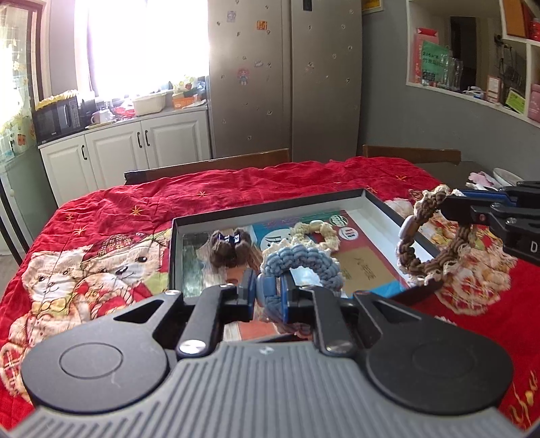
Relative to the camera, what is the 3D location of the brown scrunchie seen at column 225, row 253? Give three values in cm along the axes x right, y forward, z up. (-5.1, 30.0, -4.7)
I need the 3D location of the green poster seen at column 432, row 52 in the camera's coordinate frame (x right, y forward, z up). What is it in cm? (80.9, 83.9, 79.6)
